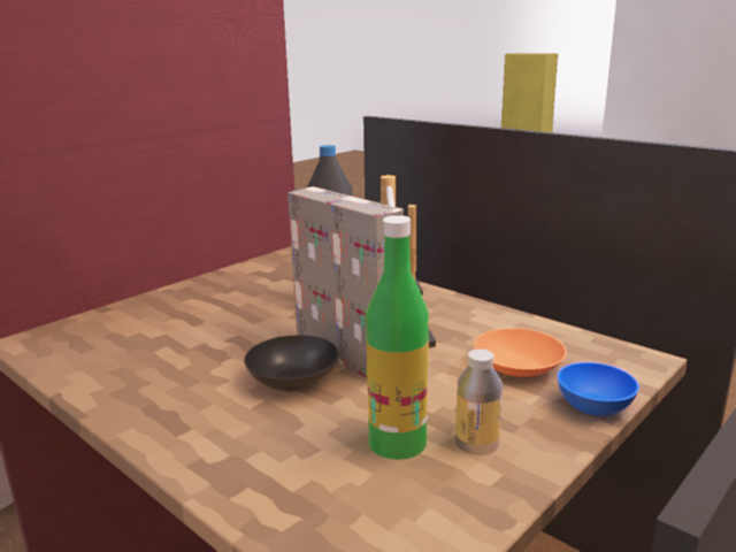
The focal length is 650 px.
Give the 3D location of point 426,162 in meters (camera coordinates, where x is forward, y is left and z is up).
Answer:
(1.656, -0.147, 0.287)

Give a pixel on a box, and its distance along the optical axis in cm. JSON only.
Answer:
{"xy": [336, 267], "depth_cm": 100.0}

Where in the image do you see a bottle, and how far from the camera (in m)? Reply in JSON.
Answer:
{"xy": [397, 353], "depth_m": 0.768}

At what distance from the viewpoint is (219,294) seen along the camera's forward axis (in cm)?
134.8

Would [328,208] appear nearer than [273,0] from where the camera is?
Yes

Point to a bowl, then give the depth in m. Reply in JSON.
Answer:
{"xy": [291, 361], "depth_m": 1.052}

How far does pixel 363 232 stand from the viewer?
930mm

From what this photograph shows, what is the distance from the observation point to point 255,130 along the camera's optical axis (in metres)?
1.483

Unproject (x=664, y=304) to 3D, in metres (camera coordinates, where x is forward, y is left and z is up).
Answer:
(1.340, -0.606, -0.058)

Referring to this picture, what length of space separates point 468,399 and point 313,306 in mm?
358

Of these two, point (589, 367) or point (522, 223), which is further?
point (522, 223)

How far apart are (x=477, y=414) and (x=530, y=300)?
0.800m

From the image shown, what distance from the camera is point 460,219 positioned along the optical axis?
163.1 centimetres

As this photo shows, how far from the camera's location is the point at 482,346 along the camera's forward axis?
1060 mm

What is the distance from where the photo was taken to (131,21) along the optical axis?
121.7cm

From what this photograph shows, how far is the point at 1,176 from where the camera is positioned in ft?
3.650

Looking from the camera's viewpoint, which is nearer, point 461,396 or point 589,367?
point 461,396

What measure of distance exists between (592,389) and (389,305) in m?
0.385

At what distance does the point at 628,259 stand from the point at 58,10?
1178mm

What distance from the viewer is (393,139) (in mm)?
1707
